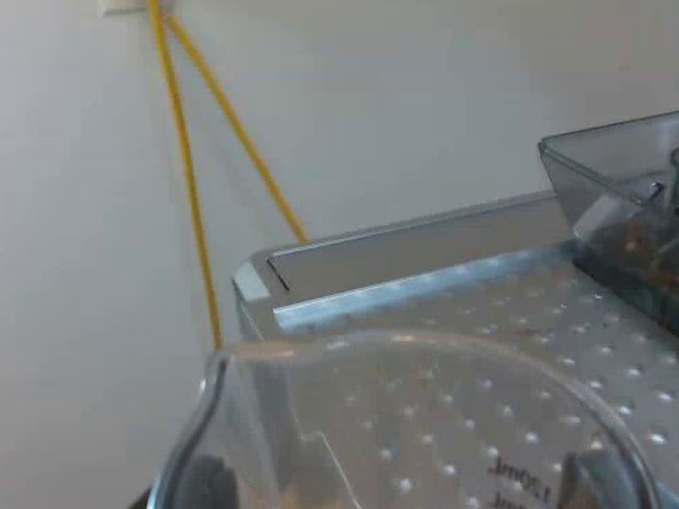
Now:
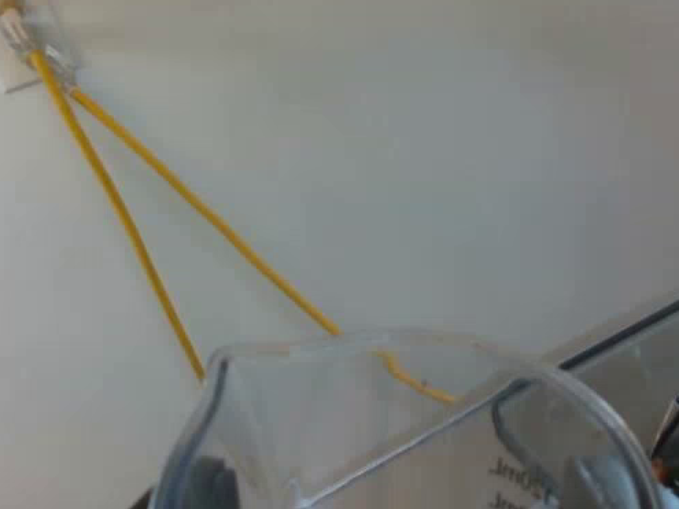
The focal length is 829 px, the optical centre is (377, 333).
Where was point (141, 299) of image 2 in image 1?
[177, 221]
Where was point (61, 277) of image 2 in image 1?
[114, 182]
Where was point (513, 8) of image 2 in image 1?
[542, 49]
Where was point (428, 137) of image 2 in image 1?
[451, 141]
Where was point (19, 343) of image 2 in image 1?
[64, 232]
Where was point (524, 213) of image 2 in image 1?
hidden
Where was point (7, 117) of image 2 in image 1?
[106, 30]
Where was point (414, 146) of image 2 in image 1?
[438, 145]
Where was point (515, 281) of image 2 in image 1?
hidden
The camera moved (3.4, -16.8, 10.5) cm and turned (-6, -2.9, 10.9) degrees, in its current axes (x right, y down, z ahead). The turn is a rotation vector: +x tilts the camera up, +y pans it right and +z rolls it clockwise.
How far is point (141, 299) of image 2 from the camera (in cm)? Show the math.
Match in image 1: (177, 221)
Lens distortion: small
Corrected for the turn = (177, 221) rotated by (6, 2.9, -10.9) degrees = (192, 170)
Disparity in y = 170 − 299 = -129 px
Pixels from centre = 170 − 333 = -163 px
Depth = (focal length × move down − pixels from centre × move ahead) / disparity = (829 × (-16.8) − (-163) × 10.5) / (-129) = (-13927.2 − (-1711.5)) / (-129) = -12215.7 / (-129) = 94.7 cm
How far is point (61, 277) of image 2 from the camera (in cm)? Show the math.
Match in image 1: (114, 182)
Lens distortion: small
Corrected for the turn = (114, 182) rotated by (6, 2.9, -10.9) degrees = (122, 143)
Disparity in y = 143 − 277 = -134 px
Pixels from centre = 143 − 333 = -190 px
Depth = (focal length × move down − pixels from centre × move ahead) / disparity = (829 × (-16.8) − (-190) × 10.5) / (-134) = (-13927.2 − (-1995)) / (-134) = -11932.2 / (-134) = 89.0 cm
